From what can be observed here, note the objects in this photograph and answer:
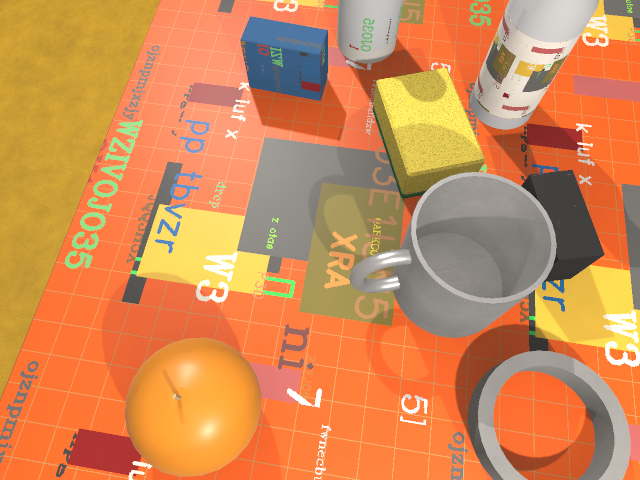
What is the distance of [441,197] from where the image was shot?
328mm

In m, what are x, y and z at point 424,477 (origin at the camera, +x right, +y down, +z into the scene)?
(0.069, 0.157, 0.323)

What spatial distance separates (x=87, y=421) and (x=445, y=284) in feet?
0.855

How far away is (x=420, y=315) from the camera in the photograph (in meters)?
0.342

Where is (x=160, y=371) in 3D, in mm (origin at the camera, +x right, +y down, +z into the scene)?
(-92, 76, 282)

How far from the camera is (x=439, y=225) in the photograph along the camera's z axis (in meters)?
0.376

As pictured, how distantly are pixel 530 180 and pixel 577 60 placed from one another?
190 mm

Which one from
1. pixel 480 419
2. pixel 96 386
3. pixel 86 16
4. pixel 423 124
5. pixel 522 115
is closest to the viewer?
pixel 480 419

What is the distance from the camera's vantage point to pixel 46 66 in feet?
4.966

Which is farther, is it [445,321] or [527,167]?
[527,167]

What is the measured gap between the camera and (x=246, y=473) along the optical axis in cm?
32.5

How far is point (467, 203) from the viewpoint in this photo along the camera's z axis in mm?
343

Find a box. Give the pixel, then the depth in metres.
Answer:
(285, 57), 0.407 metres

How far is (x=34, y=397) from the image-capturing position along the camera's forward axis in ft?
1.133

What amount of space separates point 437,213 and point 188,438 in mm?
220

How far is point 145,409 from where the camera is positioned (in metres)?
0.273

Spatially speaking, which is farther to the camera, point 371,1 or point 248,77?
point 248,77

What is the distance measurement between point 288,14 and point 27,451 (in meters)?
0.436
